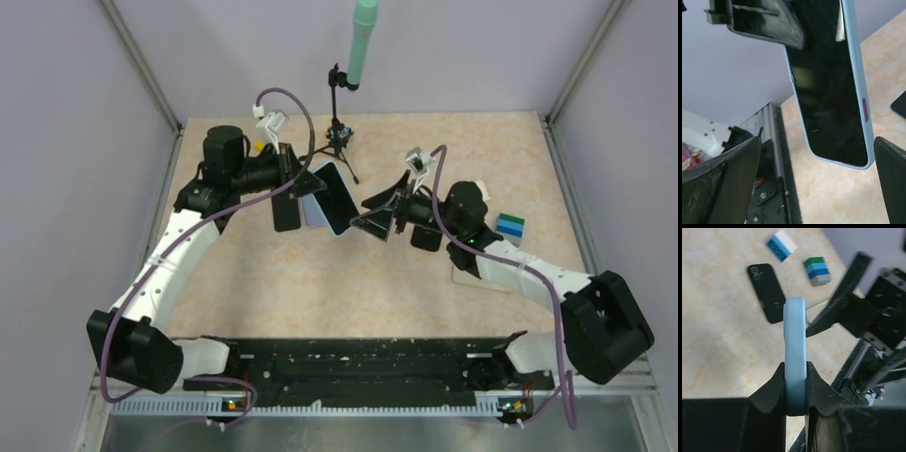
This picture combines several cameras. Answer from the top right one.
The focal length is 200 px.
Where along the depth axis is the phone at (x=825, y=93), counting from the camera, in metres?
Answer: 0.169 metres
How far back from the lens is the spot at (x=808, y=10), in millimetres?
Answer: 154 millimetres
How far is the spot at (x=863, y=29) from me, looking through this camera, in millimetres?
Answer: 698 millimetres
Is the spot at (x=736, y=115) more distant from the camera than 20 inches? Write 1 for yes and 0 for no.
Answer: 1
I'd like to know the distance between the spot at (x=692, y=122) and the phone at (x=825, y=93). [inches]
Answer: 14.9 inches
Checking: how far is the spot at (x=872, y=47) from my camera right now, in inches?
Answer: 23.8 inches
